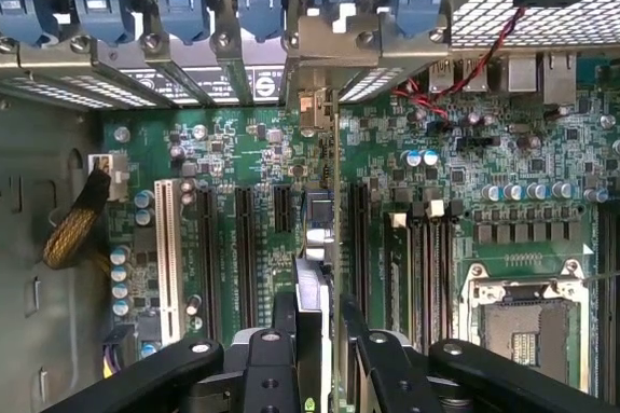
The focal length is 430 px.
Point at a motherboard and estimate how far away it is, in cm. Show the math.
Position in the image: (473, 241)
Edges: (109, 225), (610, 225)
Span in the image = 610 - 109 = 501 px
True span ≈ 27.7 cm
Distance from the camera = focal length * true span / span in the image = 430 * 27.7 / 501 = 23.8 cm
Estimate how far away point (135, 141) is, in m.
0.229
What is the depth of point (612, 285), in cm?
24.0
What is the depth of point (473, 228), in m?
0.236
